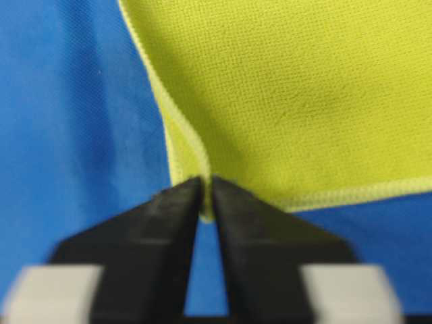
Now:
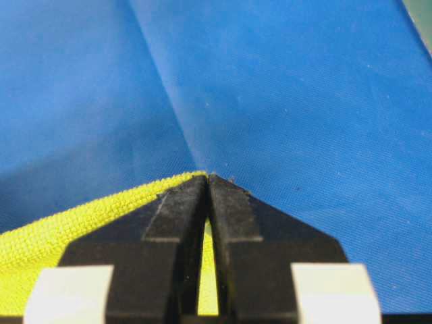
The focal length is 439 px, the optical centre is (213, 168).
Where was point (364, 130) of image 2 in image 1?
out of view
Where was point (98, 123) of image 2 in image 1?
out of view
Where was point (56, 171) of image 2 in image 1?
out of view
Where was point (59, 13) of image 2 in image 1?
out of view
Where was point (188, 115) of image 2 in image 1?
out of view
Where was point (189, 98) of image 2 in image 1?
out of view
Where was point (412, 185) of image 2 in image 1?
out of view
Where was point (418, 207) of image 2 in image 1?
out of view
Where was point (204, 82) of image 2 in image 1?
out of view
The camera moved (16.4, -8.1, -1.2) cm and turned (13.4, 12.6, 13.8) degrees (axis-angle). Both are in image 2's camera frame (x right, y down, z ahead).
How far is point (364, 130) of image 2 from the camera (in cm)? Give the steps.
Same point in image 1: out of view, so can't triangulate
Estimated depth ≈ 26.5 cm
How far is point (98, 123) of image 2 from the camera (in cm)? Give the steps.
Same point in image 1: out of view, so can't triangulate
Estimated depth ≈ 26.9 cm
